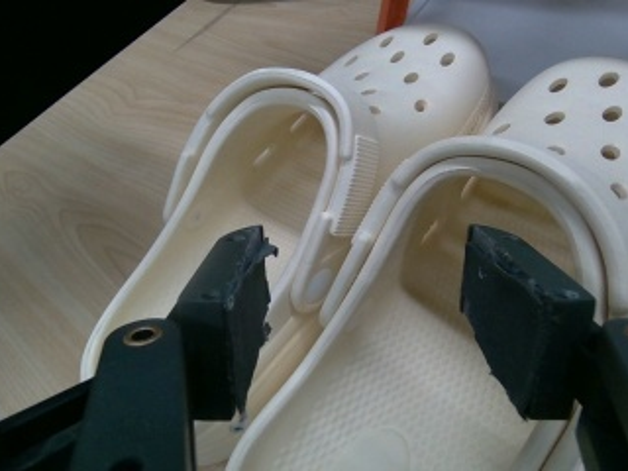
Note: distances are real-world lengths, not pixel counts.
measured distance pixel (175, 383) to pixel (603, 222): 10.0 centimetres
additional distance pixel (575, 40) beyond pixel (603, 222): 17.3 centimetres
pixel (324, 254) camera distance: 15.8 centimetres
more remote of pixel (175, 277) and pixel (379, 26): pixel (379, 26)
